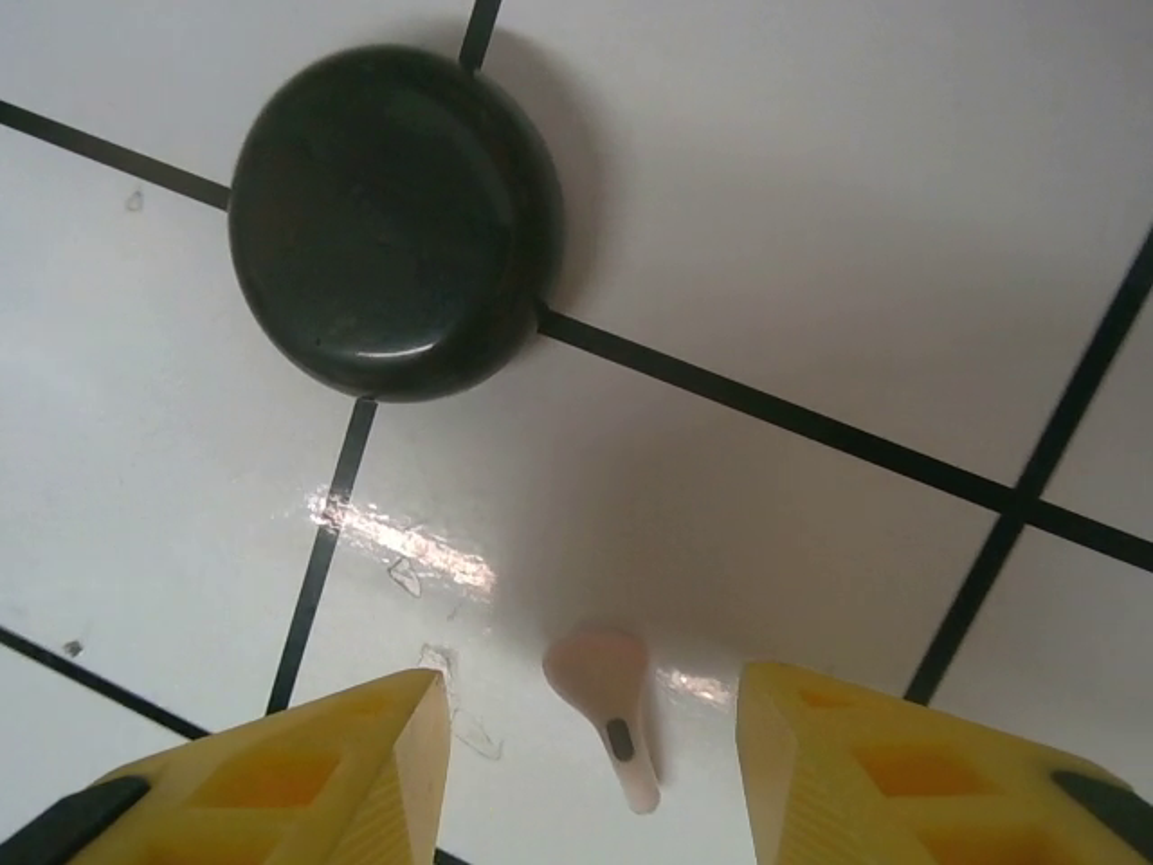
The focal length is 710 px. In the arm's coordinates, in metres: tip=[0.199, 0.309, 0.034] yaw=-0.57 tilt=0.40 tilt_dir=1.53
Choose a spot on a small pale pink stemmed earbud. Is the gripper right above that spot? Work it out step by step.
Small pale pink stemmed earbud: pixel (609, 707)
Spot straight below the gripper: (620, 633)
Offset right in the image: about -0.001 m
Offset up in the image: about -0.010 m
Image right, in the arm's axes = (cos(yaw), sin(yaw)) = (cos(-0.57), sin(-0.57)) = (0.842, -0.540)
Image up, in the arm's axes = (-sin(yaw), cos(yaw)) = (0.540, 0.842)
Move = offset right * image right + offset up * image up = -0.001 * (0.842, -0.540) + (-0.010) * (0.540, 0.842) = (-0.006, -0.008) m
Goal = tip + move = (0.199, 0.309) + (-0.006, -0.008) = (0.193, 0.301) m
Length of the move = sqrt((-0.006)^2 + (-0.008)^2) = 0.010 m
Lined up (within 0.02 m)? 0.010 < 0.02, so yes
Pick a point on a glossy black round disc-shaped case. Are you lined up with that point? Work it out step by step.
Glossy black round disc-shaped case: pixel (397, 217)
Spot straight below the gripper: (620, 633)
Offset right in the image: about -0.027 m
Offset up in the image: about 0.065 m
Image right, in the arm's axes = (cos(yaw), sin(yaw)) = (cos(-0.57), sin(-0.57)) = (0.842, -0.540)
Image up, in the arm's axes = (-sin(yaw), cos(yaw)) = (0.540, 0.842)
Move = offset right * image right + offset up * image up = -0.027 * (0.842, -0.540) + 0.065 * (0.540, 0.842) = (0.012, 0.069) m
Goal = tip + move = (0.199, 0.309) + (0.012, 0.069) = (0.211, 0.378) m
Length of the move = sqrt(0.012^2 + 0.069^2) = 0.070 m
Lined up (within 0.02 m)? 0.070 >= 0.02, so no
